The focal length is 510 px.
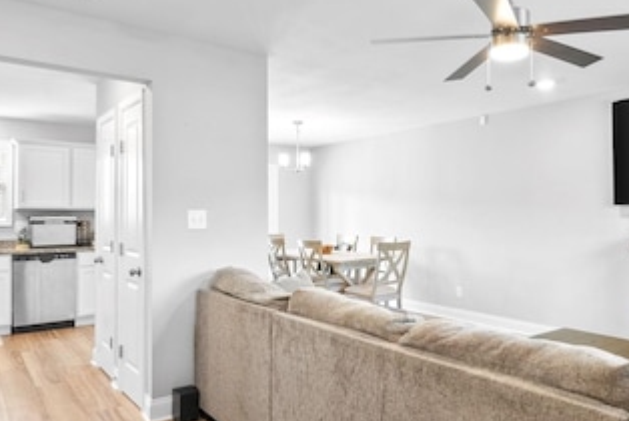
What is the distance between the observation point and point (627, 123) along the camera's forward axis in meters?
4.47

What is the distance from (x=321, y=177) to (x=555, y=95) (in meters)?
4.51

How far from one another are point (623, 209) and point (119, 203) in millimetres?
4376

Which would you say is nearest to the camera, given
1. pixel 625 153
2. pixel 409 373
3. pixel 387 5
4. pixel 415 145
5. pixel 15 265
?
pixel 409 373

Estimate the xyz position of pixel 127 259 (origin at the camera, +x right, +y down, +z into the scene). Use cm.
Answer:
(-127, 34, 371)

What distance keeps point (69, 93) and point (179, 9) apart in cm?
256

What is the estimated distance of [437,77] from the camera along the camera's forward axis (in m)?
4.37

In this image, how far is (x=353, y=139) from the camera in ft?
26.0

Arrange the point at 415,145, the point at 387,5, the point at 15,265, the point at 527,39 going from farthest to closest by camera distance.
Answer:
1. the point at 415,145
2. the point at 15,265
3. the point at 387,5
4. the point at 527,39

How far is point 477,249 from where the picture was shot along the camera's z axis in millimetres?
5988

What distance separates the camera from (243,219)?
3614 millimetres

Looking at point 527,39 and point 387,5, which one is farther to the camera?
point 387,5

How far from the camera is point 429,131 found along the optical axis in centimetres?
667

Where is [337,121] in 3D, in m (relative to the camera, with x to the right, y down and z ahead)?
(0.33, -1.12, 6.43)

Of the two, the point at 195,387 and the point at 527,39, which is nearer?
the point at 527,39

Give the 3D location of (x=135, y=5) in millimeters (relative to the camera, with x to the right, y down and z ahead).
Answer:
(-952, -1117, 2899)

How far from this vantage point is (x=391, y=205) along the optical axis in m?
7.26

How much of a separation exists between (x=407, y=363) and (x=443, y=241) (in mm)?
4944

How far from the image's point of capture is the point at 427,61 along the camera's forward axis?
389cm

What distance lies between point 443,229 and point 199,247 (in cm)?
386

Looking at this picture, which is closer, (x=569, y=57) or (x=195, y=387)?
(x=569, y=57)

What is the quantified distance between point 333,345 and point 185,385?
1.70 metres

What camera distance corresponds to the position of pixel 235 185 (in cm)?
358
